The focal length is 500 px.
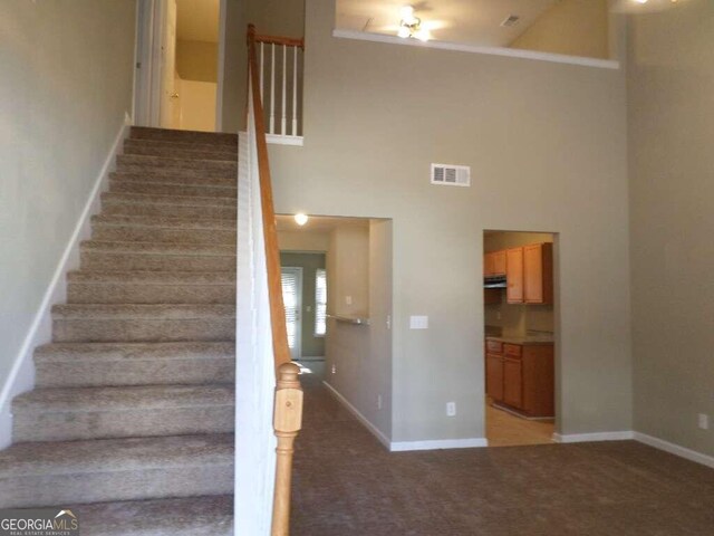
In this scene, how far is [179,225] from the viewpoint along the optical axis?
3.49 metres

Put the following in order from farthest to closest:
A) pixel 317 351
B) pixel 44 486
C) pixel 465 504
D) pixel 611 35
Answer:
pixel 317 351 → pixel 611 35 → pixel 465 504 → pixel 44 486

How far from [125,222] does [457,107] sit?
3.02 meters

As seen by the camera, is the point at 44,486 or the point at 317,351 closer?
the point at 44,486

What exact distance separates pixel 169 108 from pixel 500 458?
5268mm

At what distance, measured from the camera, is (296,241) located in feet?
26.1

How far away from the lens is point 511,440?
4.65 m

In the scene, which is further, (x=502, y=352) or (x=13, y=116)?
(x=502, y=352)

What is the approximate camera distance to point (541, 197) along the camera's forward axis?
4715 mm

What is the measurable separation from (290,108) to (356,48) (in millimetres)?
1082

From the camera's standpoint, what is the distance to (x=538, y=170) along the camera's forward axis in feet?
15.5

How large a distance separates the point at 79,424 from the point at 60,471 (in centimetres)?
29

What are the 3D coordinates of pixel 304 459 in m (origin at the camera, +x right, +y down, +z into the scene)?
(-0.42, 1.53, 3.98)

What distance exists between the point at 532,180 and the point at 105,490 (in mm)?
4171

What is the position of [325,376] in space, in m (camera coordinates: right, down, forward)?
(-0.50, 1.70, 7.80)

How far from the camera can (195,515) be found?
1.96 meters

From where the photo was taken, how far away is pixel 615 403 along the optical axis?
473 centimetres

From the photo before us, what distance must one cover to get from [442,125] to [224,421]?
330cm

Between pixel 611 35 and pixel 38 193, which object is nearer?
pixel 38 193

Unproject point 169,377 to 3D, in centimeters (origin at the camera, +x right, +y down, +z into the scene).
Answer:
(-98, 57, 259)

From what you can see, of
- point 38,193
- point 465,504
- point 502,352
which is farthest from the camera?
point 502,352

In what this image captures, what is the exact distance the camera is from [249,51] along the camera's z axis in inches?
163

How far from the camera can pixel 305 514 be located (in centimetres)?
298
